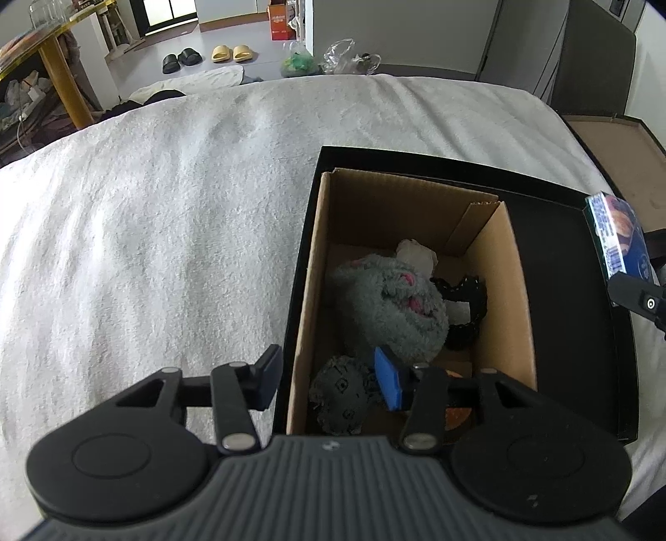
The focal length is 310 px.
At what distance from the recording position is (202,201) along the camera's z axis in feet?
1.09

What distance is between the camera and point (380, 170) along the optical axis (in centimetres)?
34.5

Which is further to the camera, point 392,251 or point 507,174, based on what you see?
point 507,174

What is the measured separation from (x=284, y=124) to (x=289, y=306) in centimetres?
28.4

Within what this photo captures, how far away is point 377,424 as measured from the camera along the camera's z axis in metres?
0.22

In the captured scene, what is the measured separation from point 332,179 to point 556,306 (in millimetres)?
269

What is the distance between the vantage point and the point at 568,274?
288 mm

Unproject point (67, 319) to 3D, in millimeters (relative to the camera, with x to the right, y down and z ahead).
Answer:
(-305, 48, 261)

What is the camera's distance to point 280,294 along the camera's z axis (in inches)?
10.74

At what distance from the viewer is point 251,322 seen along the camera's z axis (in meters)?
0.26

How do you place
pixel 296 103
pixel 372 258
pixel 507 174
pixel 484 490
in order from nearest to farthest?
1. pixel 484 490
2. pixel 372 258
3. pixel 507 174
4. pixel 296 103

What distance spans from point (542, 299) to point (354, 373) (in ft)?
0.74

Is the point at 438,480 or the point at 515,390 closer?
the point at 438,480

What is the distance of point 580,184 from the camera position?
35.9 cm

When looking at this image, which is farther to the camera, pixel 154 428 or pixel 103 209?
pixel 103 209

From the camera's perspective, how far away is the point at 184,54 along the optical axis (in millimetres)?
1307

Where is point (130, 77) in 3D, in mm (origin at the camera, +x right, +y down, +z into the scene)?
(-1296, -1301, 1376)

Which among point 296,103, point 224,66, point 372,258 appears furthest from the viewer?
point 224,66

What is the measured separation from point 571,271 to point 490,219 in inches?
6.98

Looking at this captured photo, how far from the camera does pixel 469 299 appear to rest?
8.86 inches

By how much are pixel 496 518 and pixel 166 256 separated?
335mm

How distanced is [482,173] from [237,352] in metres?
0.33

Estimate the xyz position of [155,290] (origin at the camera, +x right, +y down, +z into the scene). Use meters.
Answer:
(-0.176, 0.013, 0.276)
